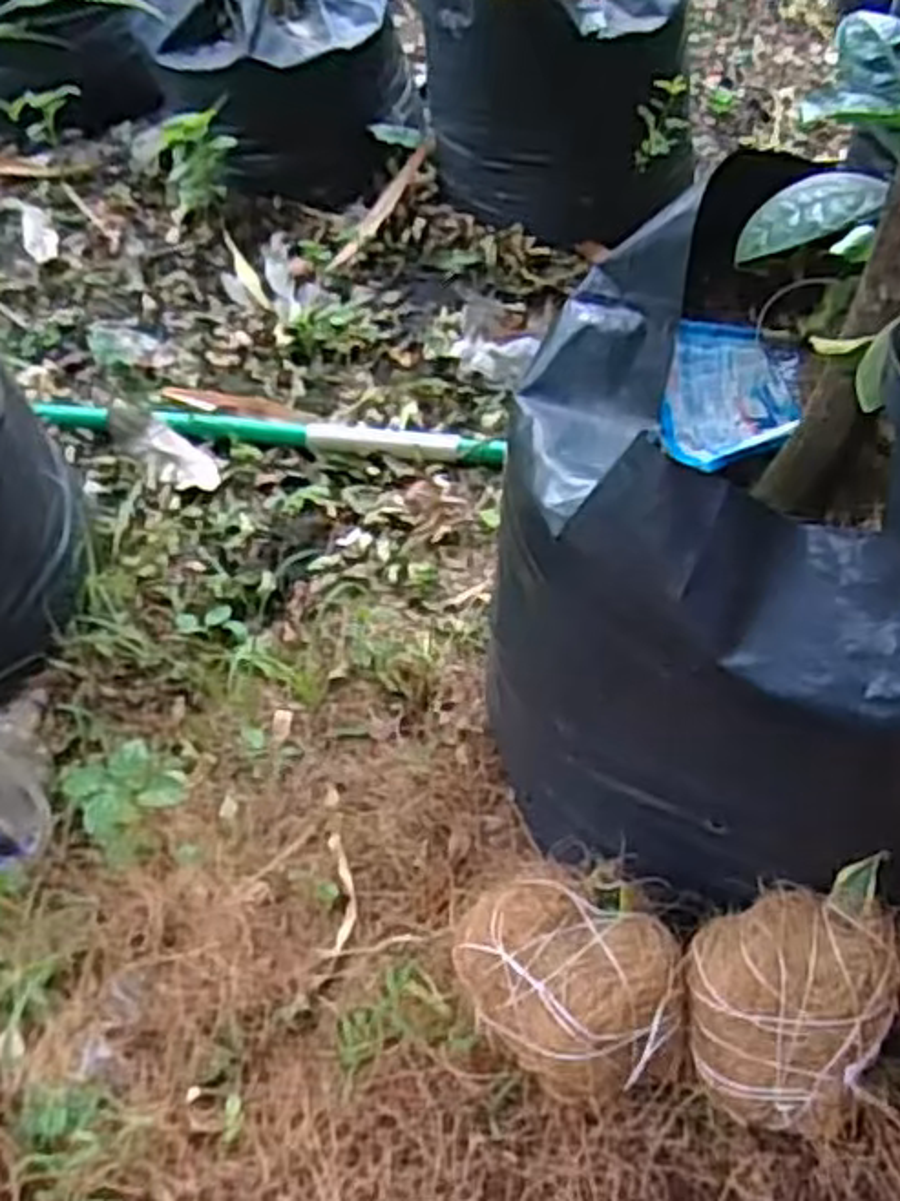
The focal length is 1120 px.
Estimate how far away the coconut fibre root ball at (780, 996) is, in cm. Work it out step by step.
Endpoints: (799, 886), (797, 1134)
Real size ≈ 12.3 cm
Size in the image = √((799 − 797)² + (1134 − 886)²) = 248 px
Distance = focal length × real size ÷ size in the image = 1120 × 12.3 ÷ 248 = 55.5 cm
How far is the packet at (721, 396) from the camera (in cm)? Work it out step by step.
Endpoints: (716, 322), (716, 472)
Real size ≈ 8.2 cm
Size in the image = 472 − 322 = 150 px
Distance = focal length × real size ÷ size in the image = 1120 × 8.2 ÷ 150 = 61.2 cm
